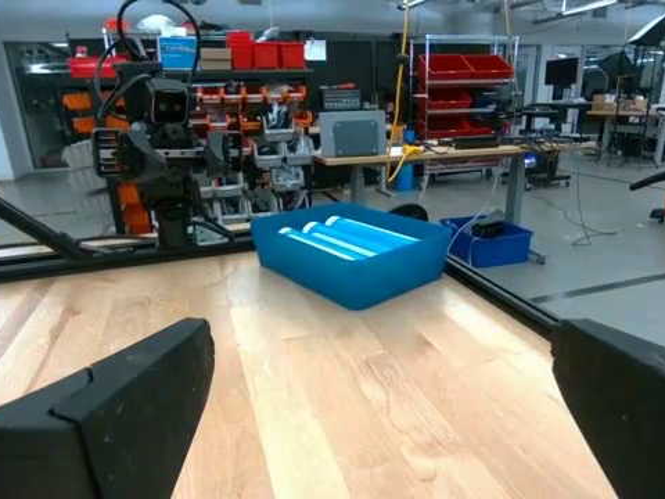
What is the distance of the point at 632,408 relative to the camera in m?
0.078

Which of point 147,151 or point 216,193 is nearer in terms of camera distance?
point 147,151

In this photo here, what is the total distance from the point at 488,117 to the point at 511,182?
91.1 centimetres

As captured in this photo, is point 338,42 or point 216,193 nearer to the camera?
point 216,193

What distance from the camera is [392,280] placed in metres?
0.550

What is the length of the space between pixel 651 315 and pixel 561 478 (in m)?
2.265

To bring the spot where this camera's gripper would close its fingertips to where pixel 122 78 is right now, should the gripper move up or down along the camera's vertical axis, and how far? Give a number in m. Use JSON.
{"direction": "up", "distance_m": 0.237}

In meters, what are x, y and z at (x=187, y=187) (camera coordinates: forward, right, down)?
(0.691, -0.221, -0.094)

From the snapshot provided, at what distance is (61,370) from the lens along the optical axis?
438 mm

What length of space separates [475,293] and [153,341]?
52.0 centimetres

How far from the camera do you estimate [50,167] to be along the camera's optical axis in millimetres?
4338

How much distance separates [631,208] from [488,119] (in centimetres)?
145.7

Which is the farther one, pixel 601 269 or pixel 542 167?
pixel 542 167

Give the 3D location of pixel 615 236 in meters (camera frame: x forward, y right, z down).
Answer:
(3.182, 2.039, -0.094)

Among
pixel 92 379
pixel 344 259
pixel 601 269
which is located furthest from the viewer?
pixel 601 269

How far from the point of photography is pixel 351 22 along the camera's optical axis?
399.6 cm

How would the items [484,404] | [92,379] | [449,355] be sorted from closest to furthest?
[92,379]
[484,404]
[449,355]

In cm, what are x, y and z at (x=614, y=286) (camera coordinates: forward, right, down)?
(239.9, 153.1, 20.0)

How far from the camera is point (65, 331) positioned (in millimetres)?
516

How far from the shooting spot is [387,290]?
54.9 centimetres

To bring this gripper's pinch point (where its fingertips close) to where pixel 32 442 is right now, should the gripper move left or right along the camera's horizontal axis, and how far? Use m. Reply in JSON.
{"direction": "left", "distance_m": 0.047}

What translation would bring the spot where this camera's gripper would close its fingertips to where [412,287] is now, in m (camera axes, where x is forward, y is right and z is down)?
(0.470, 0.091, 0.030)

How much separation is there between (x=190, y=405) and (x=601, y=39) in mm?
5556

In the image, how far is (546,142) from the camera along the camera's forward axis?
2.796 m

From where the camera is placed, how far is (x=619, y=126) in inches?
177.74

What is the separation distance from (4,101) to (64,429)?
510.7cm

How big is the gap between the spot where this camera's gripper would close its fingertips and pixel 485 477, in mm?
240
